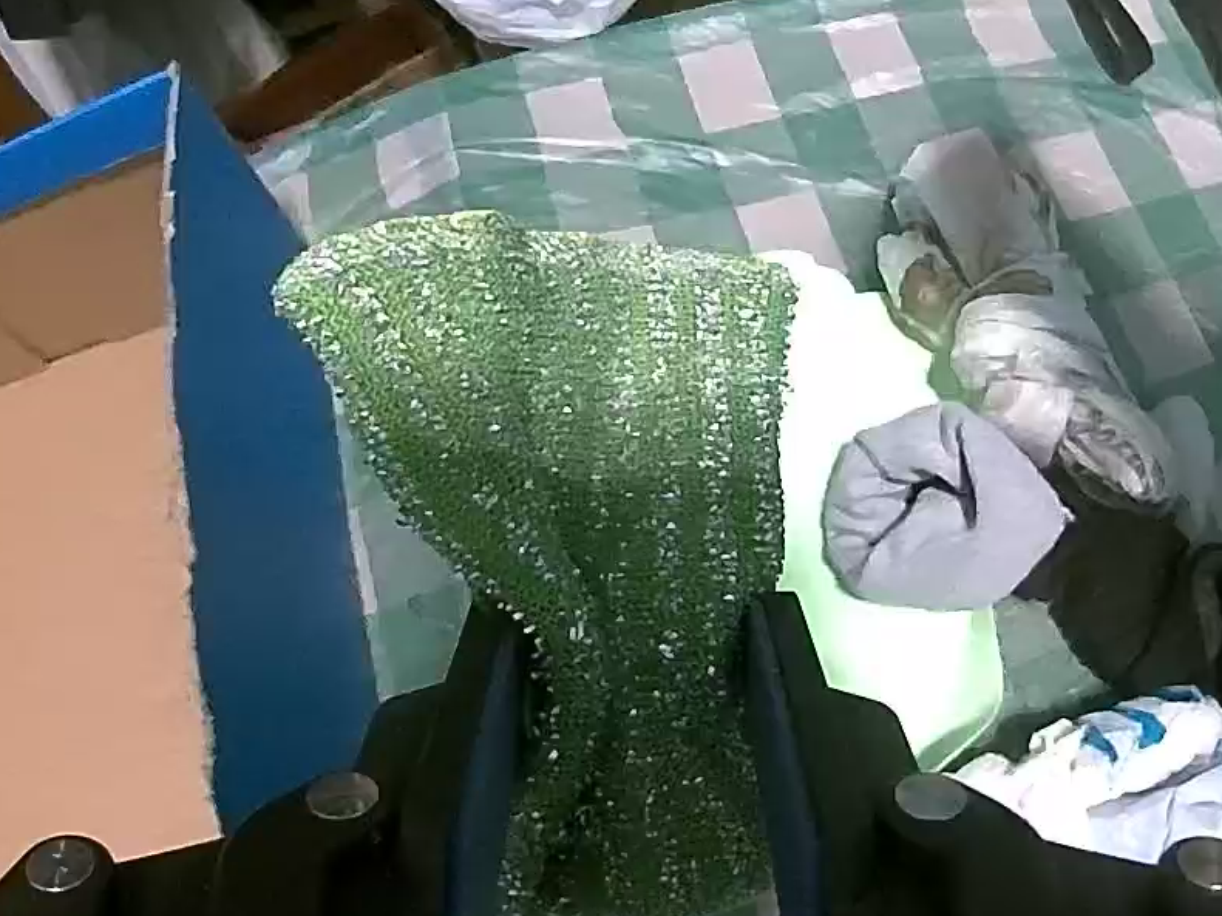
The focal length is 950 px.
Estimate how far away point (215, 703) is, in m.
0.160
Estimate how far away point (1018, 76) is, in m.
0.337
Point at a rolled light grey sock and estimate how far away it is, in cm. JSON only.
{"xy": [936, 505], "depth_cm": 23.3}
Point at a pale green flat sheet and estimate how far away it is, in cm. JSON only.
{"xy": [881, 655], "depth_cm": 24.6}
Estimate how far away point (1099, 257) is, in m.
0.309
